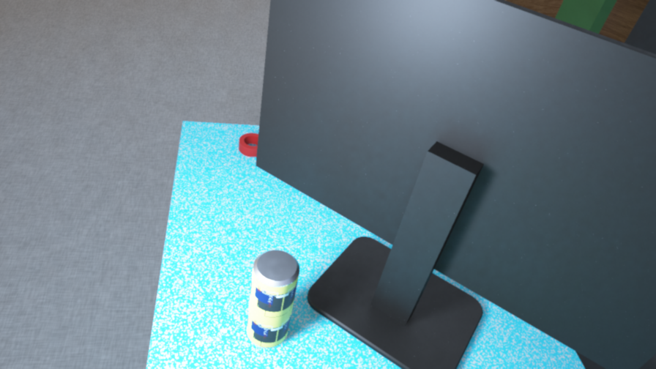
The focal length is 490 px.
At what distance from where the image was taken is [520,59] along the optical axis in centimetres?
44.2

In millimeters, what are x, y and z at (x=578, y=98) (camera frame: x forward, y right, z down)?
(431, 221, -76)

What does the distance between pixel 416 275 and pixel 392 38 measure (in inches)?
11.31

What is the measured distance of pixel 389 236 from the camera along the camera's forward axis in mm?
638

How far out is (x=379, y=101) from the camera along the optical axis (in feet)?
1.793

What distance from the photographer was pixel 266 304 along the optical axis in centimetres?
55.7

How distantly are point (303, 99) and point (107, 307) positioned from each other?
4.090 ft

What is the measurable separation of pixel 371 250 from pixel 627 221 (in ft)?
1.237

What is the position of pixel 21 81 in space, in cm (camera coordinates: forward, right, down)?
(237.4, -148.7, -49.9)

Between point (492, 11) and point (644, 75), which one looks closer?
point (644, 75)

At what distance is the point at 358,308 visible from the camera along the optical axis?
67.6 cm

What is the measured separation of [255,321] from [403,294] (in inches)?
7.64

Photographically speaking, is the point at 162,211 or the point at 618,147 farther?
the point at 162,211

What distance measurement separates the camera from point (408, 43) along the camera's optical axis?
494mm

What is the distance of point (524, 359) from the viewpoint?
2.198 feet

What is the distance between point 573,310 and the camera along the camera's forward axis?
0.538 metres

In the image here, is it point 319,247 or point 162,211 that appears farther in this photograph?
point 162,211
